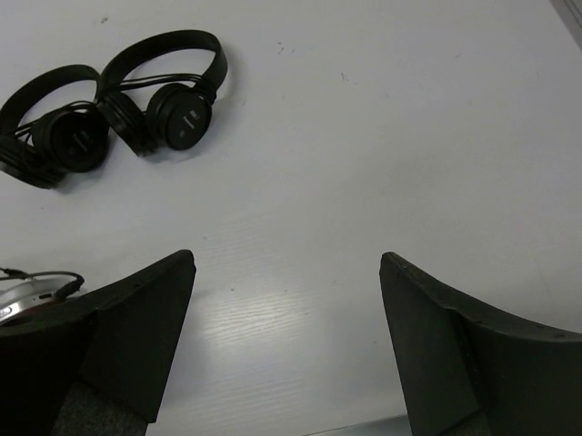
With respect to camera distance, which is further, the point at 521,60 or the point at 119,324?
the point at 521,60

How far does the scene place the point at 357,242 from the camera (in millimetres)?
339

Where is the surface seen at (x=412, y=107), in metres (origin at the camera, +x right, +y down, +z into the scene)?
(0.118, -0.113, 0.371)

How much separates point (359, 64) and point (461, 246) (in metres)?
0.227

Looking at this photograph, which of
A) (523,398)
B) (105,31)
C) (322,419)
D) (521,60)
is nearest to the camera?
(523,398)

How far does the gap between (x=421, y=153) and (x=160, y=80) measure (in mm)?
277

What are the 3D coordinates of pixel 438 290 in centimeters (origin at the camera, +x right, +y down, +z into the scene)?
(3.9, 2.1, 10.0)

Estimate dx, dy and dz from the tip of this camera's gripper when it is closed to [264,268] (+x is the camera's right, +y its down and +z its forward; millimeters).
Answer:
(-28, 32, 199)

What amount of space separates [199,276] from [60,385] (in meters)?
0.295

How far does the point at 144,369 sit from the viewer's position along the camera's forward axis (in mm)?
104

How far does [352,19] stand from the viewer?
42.0 centimetres

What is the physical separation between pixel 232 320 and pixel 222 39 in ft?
1.116

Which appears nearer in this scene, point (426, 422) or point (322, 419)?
point (426, 422)

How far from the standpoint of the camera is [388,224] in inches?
13.35

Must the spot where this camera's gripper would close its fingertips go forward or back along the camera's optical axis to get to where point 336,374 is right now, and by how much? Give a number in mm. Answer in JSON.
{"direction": "forward", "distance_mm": 159}

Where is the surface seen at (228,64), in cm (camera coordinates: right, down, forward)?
(-8.5, -18.3, 43.2)

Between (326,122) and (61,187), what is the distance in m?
0.321

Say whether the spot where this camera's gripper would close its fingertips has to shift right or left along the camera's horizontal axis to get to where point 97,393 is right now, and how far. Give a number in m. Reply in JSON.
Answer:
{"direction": "left", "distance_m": 0.040}

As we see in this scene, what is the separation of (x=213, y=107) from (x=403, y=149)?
22.1 centimetres

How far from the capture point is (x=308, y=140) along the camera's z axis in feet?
1.251

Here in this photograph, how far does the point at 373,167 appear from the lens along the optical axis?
0.359 meters

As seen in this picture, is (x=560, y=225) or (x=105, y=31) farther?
(x=105, y=31)

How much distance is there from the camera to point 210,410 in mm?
318

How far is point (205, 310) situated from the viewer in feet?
1.133

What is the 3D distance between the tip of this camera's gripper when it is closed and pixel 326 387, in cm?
20.6

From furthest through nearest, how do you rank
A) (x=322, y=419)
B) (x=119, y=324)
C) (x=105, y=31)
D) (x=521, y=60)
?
(x=105, y=31) → (x=521, y=60) → (x=322, y=419) → (x=119, y=324)

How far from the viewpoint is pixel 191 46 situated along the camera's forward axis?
1.458ft
